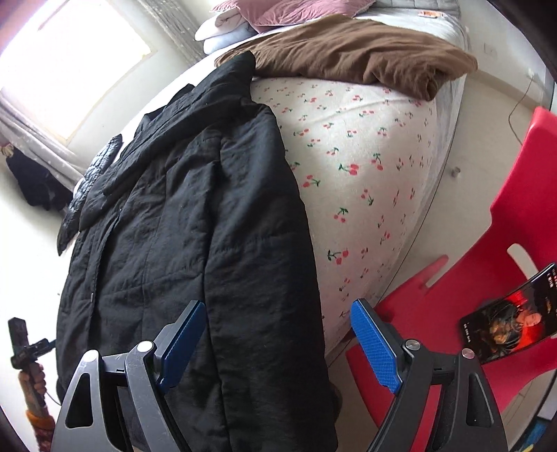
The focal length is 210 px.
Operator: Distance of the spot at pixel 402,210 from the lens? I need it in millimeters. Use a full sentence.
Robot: From where the picture was taken, the spot at pixel 402,210 is about 208 millimeters away.
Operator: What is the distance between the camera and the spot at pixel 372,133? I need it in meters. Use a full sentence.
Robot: Along the camera's viewing axis, the spot at pixel 372,133 is 0.183 meters out.
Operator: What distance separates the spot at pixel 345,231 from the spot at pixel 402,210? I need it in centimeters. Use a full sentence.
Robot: The distance separating the spot at pixel 345,231 and the spot at pixel 402,210 is roughly 9.7 centimeters.
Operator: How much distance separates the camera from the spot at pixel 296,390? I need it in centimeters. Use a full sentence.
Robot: From where the picture was taken, the spot at pixel 296,390 is about 11.4 centimeters away.
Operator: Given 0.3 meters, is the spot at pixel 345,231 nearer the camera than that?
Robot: yep
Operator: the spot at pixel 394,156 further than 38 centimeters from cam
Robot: nope
